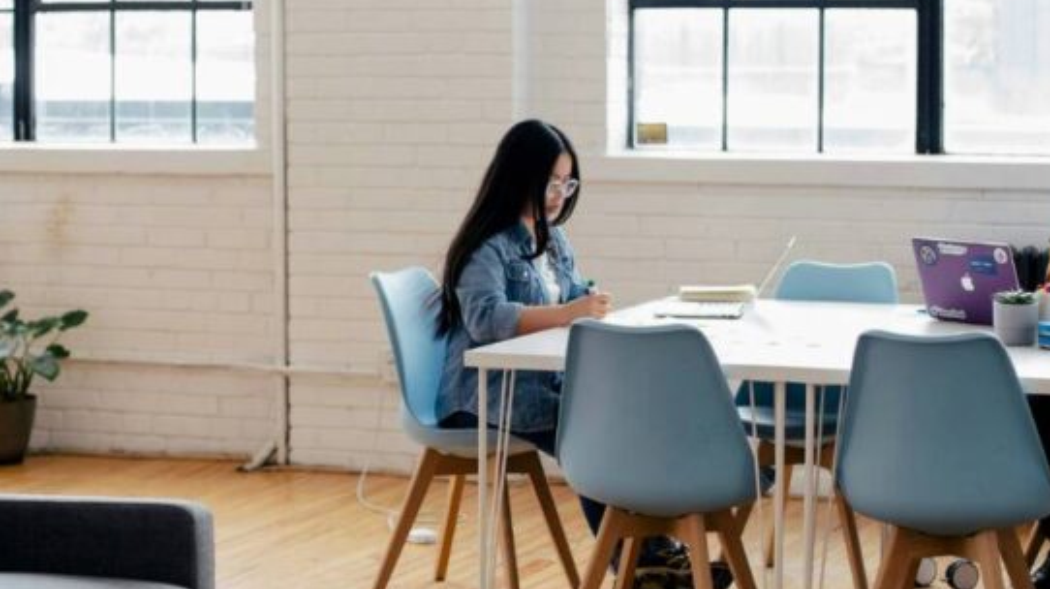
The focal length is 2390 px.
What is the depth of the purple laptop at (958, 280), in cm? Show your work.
Edges: (919, 283), (1020, 284)
Physical size ~ 24.9 cm
Size in the image = sqrt((1020 - 919)**2 + (284 - 283)**2) = 101 px
Depth = focal length * physical size / size in the image = 2390 * 24.9 / 101 = 589.2 cm
